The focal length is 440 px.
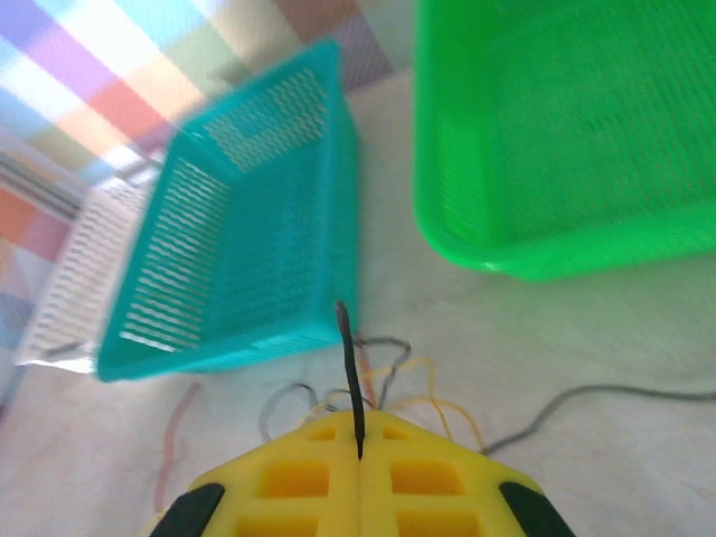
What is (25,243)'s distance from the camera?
0.797 meters

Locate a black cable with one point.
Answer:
(349, 358)

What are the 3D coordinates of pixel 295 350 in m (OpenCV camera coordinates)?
(-0.051, 0.073, 0.397)

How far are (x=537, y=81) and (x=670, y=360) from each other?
287mm

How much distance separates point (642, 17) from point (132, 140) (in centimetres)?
70.9

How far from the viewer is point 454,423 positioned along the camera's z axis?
31.6cm

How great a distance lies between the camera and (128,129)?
2.307 feet

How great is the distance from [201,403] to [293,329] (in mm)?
222

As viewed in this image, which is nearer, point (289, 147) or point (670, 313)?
point (670, 313)

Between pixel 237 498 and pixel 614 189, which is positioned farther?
pixel 614 189

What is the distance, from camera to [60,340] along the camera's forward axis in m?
0.585

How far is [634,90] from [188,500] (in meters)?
0.439

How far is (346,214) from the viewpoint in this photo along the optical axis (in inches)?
16.38

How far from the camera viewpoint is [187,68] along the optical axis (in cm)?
60.2

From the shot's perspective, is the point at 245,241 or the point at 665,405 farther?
the point at 245,241

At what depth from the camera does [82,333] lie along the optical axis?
24.09 inches

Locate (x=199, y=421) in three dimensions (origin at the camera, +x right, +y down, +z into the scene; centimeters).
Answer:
(-15.6, 15.4, 44.6)

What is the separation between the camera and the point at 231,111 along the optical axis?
0.544m
